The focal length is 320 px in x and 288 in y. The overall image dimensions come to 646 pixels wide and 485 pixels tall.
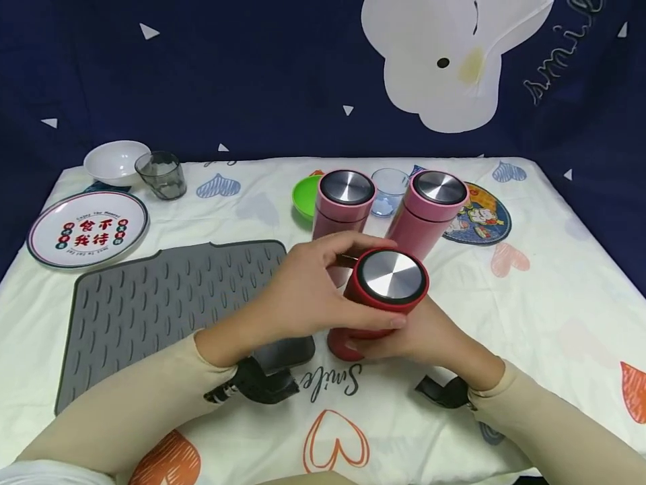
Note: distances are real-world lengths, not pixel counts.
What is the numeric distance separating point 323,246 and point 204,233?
33.8 centimetres

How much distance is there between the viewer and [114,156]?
573 mm

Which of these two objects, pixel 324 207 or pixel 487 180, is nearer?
pixel 324 207

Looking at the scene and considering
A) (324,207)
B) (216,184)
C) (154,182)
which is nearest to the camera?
(324,207)

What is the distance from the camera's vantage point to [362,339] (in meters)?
0.332

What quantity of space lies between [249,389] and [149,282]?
28.4 cm

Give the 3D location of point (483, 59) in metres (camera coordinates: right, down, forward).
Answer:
(0.265, -0.336, 0.531)

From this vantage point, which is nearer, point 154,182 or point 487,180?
point 154,182

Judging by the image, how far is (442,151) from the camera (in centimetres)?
72.7

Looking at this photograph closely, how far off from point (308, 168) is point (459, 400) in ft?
1.730

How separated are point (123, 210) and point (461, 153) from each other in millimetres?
712

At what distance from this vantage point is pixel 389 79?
544 millimetres

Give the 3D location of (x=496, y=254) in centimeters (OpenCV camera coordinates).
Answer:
(30.4, 2.4, 56.3)

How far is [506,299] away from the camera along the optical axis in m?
0.512

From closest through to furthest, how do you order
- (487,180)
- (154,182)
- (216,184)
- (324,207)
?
1. (324,207)
2. (154,182)
3. (216,184)
4. (487,180)

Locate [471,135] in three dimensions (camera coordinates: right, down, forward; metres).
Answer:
(0.318, -0.255, 0.688)

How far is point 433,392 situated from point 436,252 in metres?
0.262

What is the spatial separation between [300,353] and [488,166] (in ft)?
1.974

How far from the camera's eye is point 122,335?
420 millimetres

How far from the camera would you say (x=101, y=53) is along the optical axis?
485mm

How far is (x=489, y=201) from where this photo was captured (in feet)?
2.112

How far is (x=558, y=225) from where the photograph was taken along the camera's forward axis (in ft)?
2.034

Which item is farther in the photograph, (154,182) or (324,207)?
(154,182)
